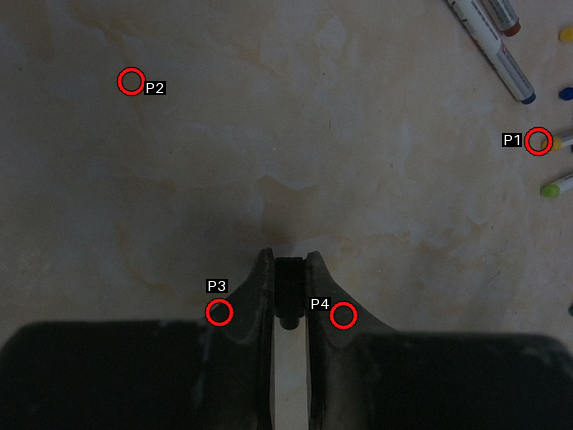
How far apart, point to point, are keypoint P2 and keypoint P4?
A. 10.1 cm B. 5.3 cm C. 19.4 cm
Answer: A.
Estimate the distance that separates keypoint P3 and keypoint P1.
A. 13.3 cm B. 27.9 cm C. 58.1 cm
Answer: B.
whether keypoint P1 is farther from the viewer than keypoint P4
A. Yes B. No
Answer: A.
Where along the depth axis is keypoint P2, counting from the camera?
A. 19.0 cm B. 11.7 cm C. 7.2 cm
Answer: B.
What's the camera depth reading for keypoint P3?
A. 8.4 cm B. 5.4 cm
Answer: A.
